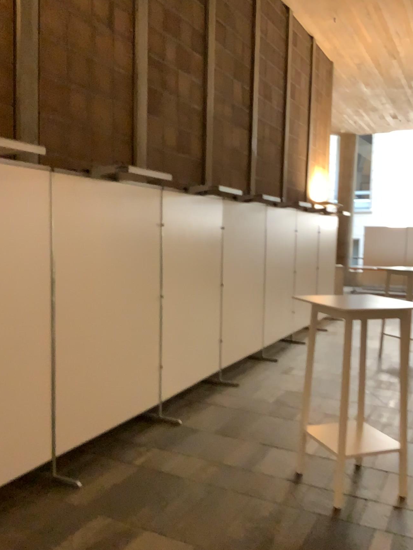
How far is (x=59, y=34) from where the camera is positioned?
3463 millimetres

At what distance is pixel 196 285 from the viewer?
15.7 ft

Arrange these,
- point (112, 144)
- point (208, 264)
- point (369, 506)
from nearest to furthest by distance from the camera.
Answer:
point (369, 506) → point (112, 144) → point (208, 264)

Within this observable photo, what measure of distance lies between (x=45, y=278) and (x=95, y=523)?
141cm

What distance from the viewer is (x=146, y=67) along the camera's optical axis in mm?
4327

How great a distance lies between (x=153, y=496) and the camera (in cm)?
306

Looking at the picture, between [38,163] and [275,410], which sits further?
[275,410]

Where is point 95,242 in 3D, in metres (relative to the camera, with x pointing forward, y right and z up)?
(3.52, -0.76, 0.22)

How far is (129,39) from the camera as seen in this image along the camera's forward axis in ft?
13.6

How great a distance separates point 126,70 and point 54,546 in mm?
3377

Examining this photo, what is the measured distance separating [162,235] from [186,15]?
86.4 inches

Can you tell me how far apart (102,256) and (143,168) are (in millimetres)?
1091

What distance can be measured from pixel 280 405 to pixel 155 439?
1.29 meters

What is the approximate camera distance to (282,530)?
2.74 m

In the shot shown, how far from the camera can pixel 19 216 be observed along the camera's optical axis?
2.93m

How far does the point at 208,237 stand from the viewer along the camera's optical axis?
16.1 feet

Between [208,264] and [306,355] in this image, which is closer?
[306,355]

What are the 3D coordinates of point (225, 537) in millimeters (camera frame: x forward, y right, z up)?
(2668, 97, -1355)

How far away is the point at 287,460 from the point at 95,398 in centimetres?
140

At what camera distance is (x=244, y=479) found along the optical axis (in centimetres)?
327

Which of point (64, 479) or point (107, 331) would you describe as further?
point (107, 331)

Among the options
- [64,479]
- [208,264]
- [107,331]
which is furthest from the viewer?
[208,264]

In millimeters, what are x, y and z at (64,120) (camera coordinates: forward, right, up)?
(3539, -976, 1062)
